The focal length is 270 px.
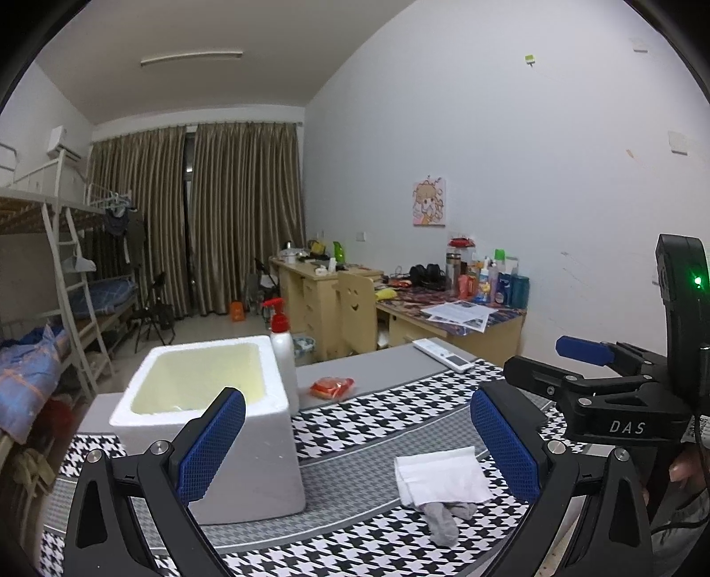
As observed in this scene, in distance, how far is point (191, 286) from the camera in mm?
3381

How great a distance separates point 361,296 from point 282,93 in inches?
137.56

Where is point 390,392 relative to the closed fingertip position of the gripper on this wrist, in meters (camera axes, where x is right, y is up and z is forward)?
(0.065, -0.128, 0.384)

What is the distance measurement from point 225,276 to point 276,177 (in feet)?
5.157

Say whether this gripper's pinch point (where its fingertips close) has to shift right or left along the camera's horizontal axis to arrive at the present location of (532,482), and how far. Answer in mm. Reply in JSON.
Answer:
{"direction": "right", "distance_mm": 52}

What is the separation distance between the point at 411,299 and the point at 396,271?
68.8 centimetres

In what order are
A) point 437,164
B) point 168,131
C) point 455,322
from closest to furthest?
1. point 455,322
2. point 437,164
3. point 168,131

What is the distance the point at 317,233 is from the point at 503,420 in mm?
3503

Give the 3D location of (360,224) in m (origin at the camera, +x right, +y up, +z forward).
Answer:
(0.028, 0.769, 2.408)

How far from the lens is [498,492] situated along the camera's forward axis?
25.8cm

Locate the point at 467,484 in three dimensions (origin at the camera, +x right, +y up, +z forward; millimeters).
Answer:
(135, -217, 268)

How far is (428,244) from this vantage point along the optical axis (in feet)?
5.511

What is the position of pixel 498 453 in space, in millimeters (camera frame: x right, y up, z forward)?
(50, -52, 79)

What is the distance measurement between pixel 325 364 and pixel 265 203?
138.18 inches

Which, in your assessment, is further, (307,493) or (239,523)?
(307,493)

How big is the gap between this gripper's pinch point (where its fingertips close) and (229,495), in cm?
21.2

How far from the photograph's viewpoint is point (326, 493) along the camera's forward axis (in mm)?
281

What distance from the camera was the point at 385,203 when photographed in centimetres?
201.8

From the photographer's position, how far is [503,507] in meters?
0.231

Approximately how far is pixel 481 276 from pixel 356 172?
169.4 centimetres

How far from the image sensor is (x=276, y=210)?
3.597 metres

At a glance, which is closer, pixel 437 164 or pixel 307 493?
pixel 307 493

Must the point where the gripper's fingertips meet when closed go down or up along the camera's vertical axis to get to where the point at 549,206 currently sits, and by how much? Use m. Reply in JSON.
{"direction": "up", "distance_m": 0.491}

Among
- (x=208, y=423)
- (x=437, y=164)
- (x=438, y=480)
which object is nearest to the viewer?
(x=208, y=423)

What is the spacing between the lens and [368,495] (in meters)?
0.280

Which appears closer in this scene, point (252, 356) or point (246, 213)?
point (252, 356)

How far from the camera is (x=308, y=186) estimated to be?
348.8cm
